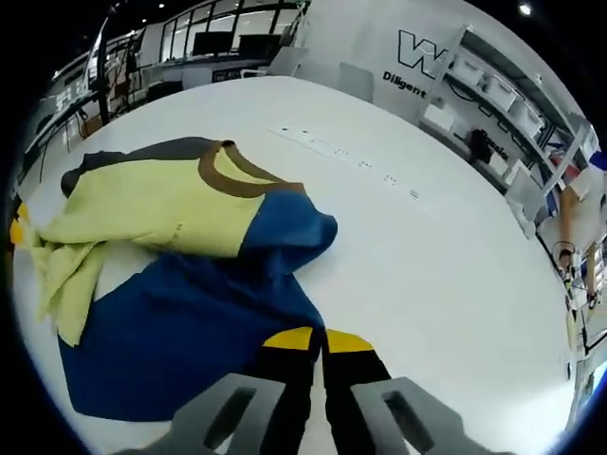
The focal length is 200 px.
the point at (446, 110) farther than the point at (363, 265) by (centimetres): 112.2
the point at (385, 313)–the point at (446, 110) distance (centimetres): 207.3
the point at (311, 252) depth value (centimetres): 14.5
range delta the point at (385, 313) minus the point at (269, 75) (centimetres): -128.2
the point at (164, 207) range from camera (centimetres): 14.4
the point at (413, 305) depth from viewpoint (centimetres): 15.5
